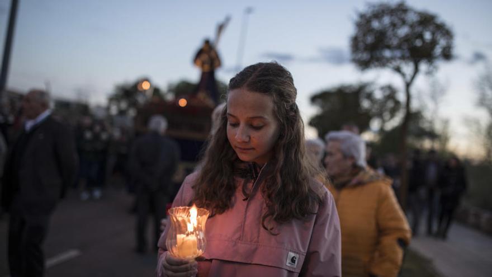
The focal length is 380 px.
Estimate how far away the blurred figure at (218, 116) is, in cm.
317.8
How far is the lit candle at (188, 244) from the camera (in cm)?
149.3
